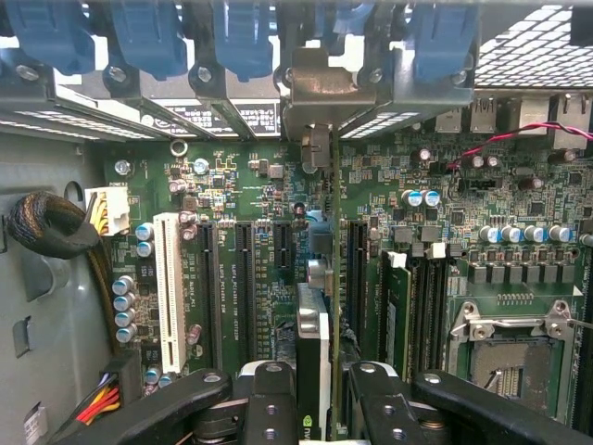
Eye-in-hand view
Query: how far between the surface at <167, 146> and the surface at <368, 335>
(Unit: centimeters)
Result: Around 15.4 cm
Query: how about the surface at <567, 415>, is it farther than 17 cm from the camera
Result: Yes
Query: how much further is the surface at <318, 410> than the surface at <83, 78> from the cam
(Unit: centimeters)
Result: Around 4.3 cm
Query: How far is the surface at <167, 146> from where the picture was taken? (Unit: centimeters)
Result: Around 19.4 cm
Query: Find the depth of the surface at <309, 367>. (Unit: centimeters)
Result: Around 12.7 cm
Query: How far is the surface at <83, 78> away from the surface at <567, 415>? (Unit: centimeters)
Result: Around 30.0 cm
Query: how far away is the surface at <309, 367> from the surface at <433, 245>
(Unit: centimeters)
Result: Around 9.8 cm
